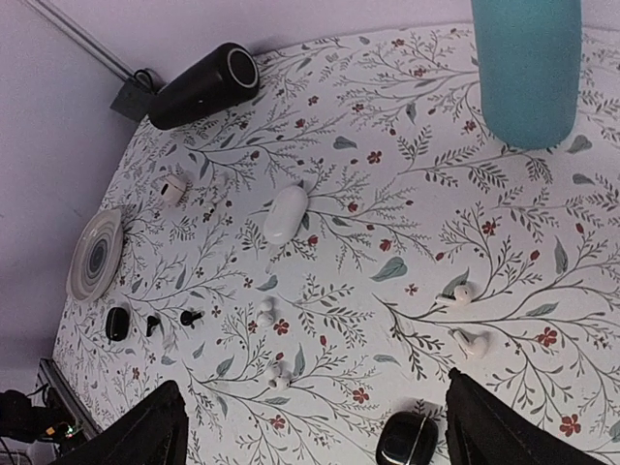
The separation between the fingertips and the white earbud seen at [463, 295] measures 189 mm.
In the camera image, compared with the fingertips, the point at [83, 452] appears lower.
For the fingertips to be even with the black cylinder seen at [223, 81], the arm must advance 418 mm.
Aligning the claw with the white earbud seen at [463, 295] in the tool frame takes 120 mm to the right and 62 mm down.
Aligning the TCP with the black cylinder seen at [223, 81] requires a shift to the left.
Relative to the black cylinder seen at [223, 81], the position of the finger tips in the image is lower.
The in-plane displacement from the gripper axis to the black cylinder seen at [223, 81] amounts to 125 mm to the left and 97 mm up.
